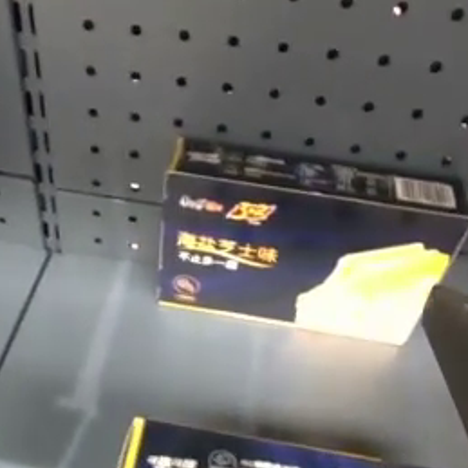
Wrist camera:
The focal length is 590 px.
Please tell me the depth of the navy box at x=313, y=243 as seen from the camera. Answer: 0.324 m
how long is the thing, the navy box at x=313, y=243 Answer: 0.156 m
